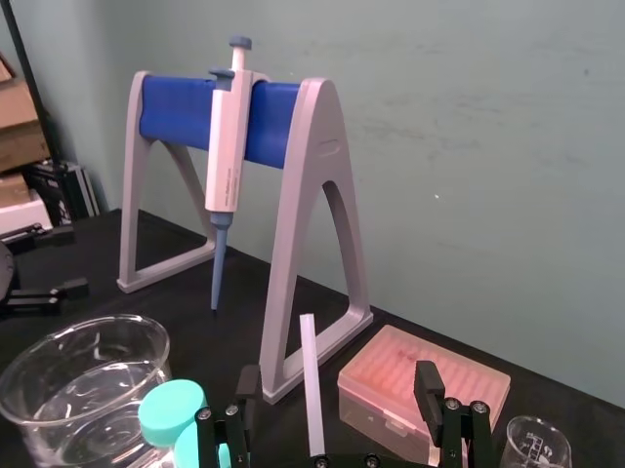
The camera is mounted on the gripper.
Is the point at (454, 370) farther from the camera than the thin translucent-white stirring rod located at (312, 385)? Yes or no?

Yes

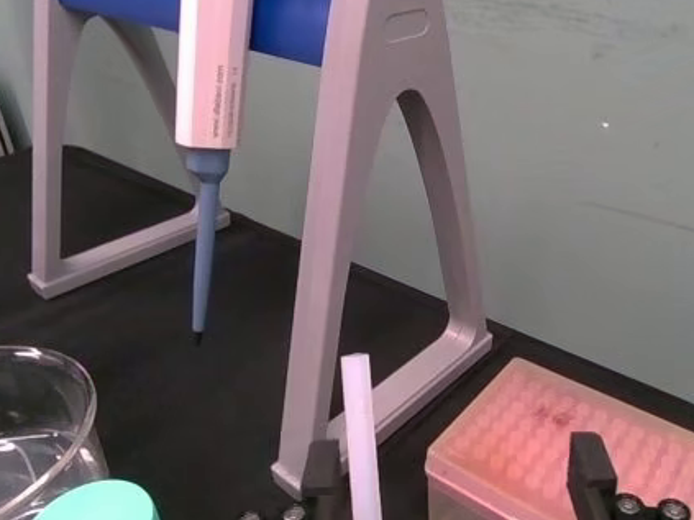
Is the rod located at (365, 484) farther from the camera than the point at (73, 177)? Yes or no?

No

